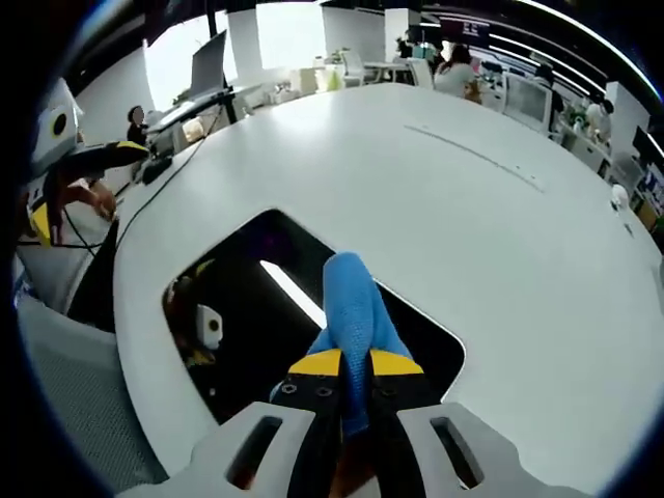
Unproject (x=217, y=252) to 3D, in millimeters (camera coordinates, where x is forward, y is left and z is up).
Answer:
(189, 123, 2)

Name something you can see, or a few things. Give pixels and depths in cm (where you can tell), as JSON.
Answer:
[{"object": "cloth", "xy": [353, 311], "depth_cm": 11.5}, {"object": "mirror", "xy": [249, 301]}]

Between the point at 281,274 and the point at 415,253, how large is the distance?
11.2 centimetres

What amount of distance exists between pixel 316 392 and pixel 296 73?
501.6cm

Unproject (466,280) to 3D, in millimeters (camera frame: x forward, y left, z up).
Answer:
(160, -100, -22)

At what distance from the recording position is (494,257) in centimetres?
17.1

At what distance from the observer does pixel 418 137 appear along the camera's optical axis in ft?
1.106

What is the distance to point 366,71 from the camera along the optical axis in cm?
256.3

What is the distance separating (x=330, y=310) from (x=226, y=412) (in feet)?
0.341

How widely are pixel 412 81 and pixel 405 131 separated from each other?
4.052 meters

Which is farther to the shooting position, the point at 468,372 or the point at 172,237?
the point at 172,237

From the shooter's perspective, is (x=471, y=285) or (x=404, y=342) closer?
(x=404, y=342)

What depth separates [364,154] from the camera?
29.5 centimetres

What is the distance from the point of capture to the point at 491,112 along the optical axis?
0.567 metres

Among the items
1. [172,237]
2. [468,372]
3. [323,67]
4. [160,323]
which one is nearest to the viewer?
[468,372]

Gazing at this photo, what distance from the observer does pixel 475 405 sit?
100 mm

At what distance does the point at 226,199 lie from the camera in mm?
251

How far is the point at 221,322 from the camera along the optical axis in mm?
145
